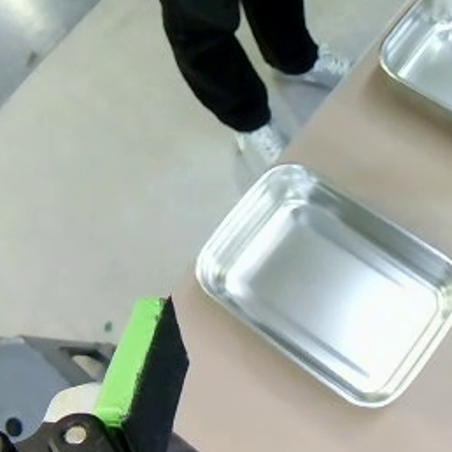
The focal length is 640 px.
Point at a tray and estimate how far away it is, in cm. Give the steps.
Position in the image: (331, 281)
Endpoints: (282, 349), (378, 215)
Apparent size = √((378 − 282)² + (349 − 215)²) = 165 px
True size ≈ 12.9 cm
Distance = focal length × true size ÷ apparent size = 640 × 12.9 ÷ 165 = 50.0 cm
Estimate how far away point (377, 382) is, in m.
0.469
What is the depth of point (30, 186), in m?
1.603
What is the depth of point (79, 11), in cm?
185.9
